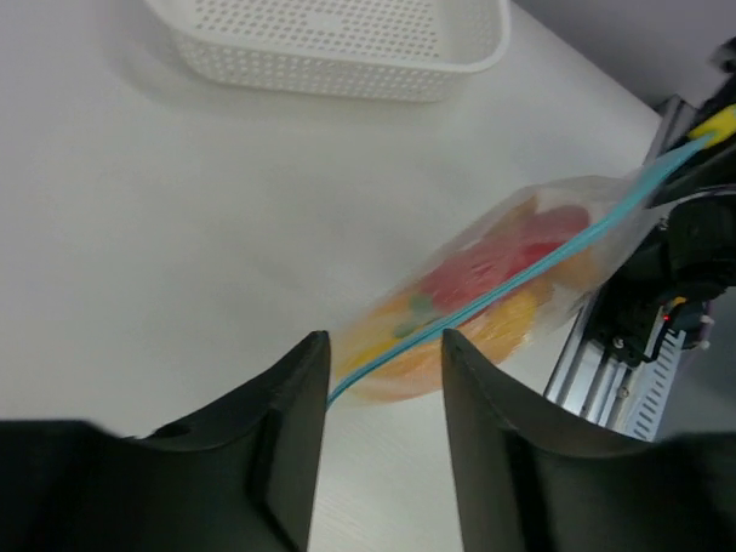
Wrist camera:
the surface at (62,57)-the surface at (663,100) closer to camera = The surface at (62,57)
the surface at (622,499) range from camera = 3.9 cm
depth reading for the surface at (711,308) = 55.1 cm
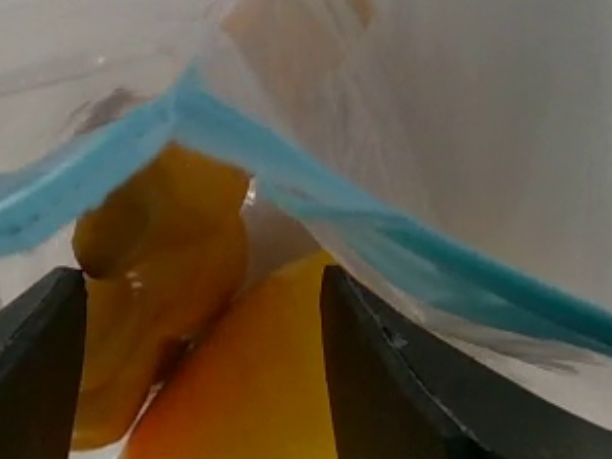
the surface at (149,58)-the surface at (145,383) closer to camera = The surface at (145,383)
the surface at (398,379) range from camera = 9.6 cm
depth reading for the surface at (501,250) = 19.7 cm
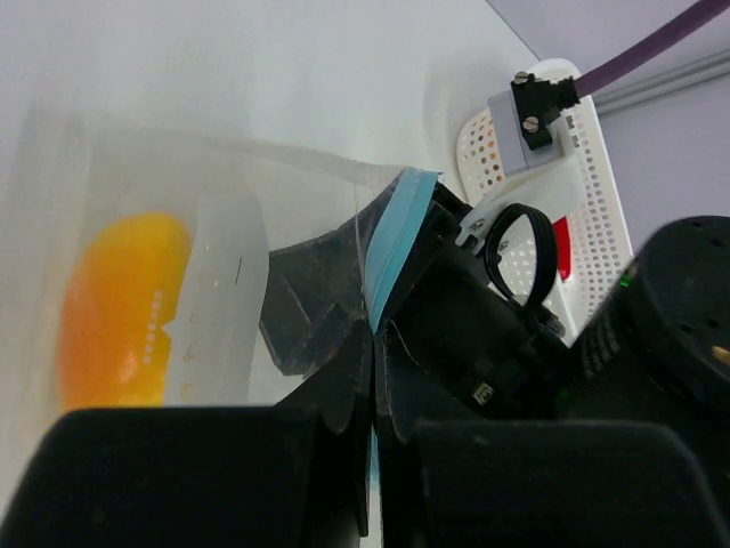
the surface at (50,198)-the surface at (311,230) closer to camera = The surface at (50,198)
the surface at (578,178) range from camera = 17.4 cm
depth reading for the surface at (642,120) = 74.8 cm
